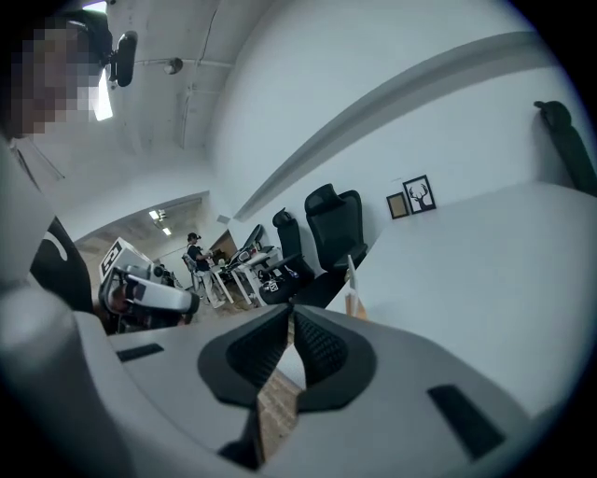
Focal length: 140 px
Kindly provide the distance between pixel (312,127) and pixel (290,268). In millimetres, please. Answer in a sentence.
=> The actual distance between pixel (312,127) and pixel (290,268) is close to 1172 mm.
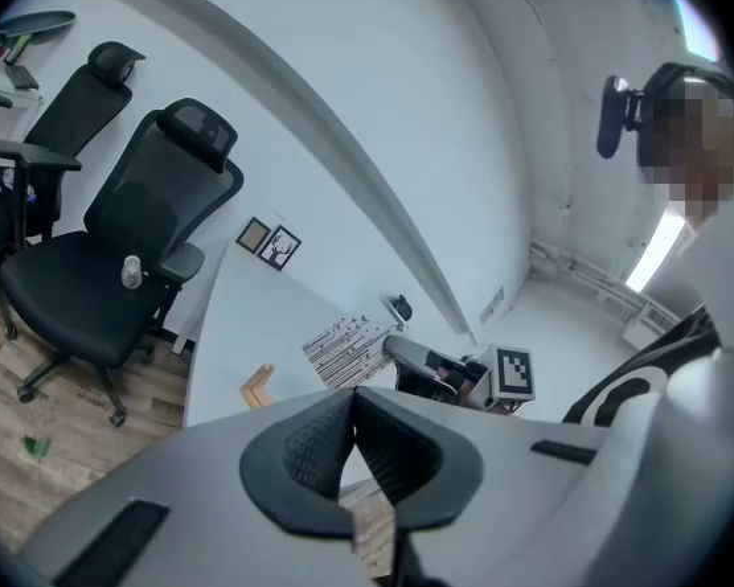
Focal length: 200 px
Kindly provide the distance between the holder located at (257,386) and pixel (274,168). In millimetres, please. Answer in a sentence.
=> The actual distance between the holder located at (257,386) and pixel (274,168) is close to 934 mm.
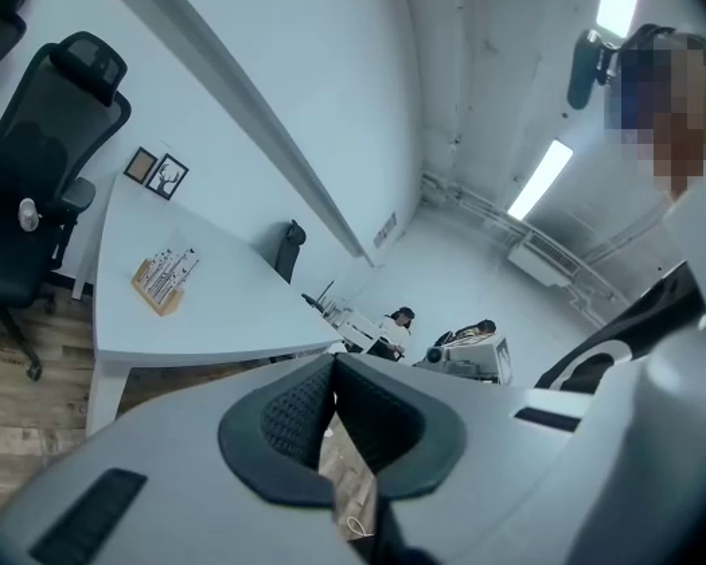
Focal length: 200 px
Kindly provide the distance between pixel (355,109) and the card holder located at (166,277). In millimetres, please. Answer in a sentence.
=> The actual distance between pixel (355,109) and the card holder located at (166,277) is close to 1602 mm.
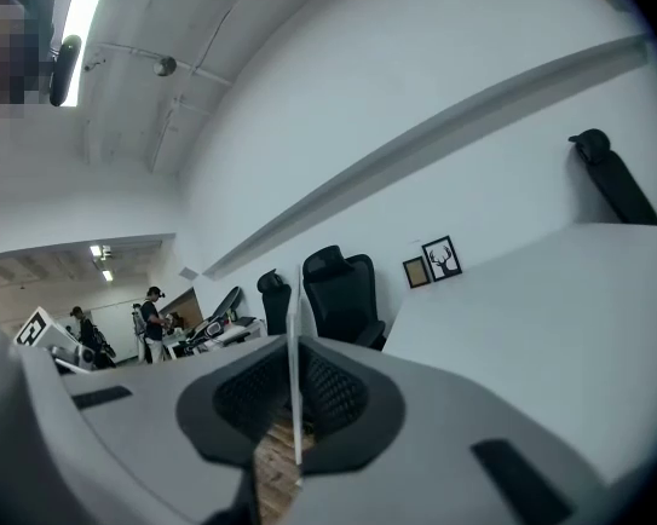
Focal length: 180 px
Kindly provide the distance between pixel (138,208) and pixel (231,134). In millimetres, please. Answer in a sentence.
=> The actual distance between pixel (138,208) and pixel (231,134) is close to 1582 mm.
